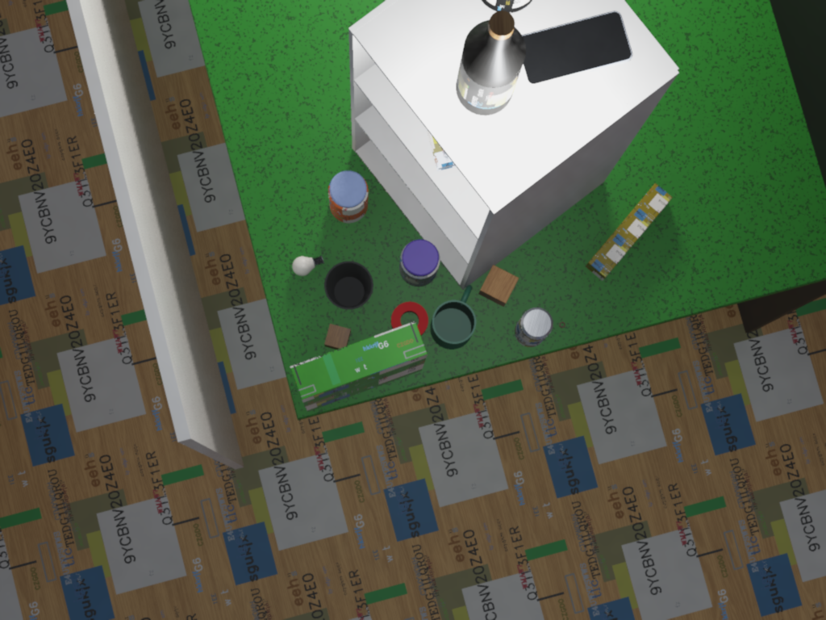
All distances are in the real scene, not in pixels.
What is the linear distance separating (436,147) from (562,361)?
1.45 m

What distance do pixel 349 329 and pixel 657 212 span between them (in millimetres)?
559

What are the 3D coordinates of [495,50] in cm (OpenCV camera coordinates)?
(9.7, -30.6, 212.7)

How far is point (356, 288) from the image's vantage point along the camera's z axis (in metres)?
3.08

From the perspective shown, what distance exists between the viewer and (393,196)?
3.10 m

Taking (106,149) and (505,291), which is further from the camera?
(505,291)

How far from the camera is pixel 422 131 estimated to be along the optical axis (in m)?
2.61

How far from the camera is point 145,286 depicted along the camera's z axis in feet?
8.98

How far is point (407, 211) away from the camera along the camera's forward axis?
309.8cm

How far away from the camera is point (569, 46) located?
237.0 cm

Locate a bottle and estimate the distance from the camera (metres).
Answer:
(490, 64), 2.154 metres

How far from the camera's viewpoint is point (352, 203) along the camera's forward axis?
9.693 feet

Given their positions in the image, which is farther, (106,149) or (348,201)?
(348,201)

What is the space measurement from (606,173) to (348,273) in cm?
46.6

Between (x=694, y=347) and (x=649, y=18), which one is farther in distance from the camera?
(x=694, y=347)

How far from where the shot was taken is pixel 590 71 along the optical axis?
2.37 metres

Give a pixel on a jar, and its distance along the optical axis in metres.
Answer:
[348, 196], 2.956 metres

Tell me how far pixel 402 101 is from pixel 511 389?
56.68 inches

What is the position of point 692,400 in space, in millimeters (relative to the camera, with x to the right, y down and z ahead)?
(614, 197, 3963)
